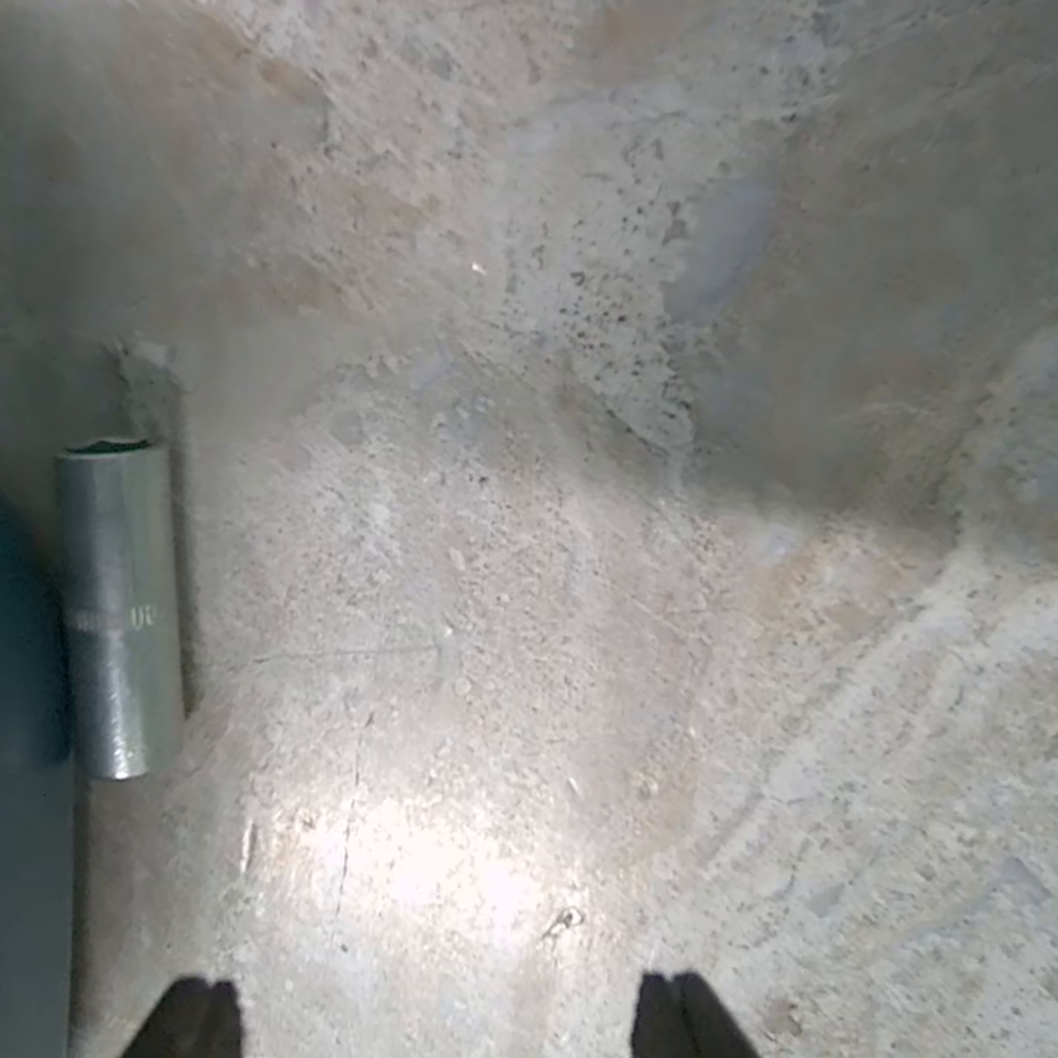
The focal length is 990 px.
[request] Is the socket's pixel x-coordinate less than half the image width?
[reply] yes
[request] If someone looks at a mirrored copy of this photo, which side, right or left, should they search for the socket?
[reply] right
